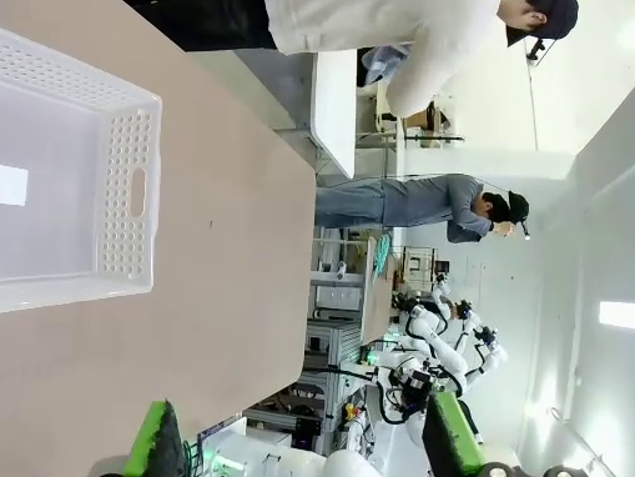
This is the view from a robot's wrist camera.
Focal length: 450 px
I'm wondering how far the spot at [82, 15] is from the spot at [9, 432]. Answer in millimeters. 442 millimeters
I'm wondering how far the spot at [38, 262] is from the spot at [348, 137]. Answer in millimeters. 1437 millimeters
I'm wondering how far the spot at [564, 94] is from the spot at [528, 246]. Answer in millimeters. 1709 millimeters
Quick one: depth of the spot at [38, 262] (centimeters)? 38 centimeters
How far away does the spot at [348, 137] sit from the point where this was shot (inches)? 67 inches
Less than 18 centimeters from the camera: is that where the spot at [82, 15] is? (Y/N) N
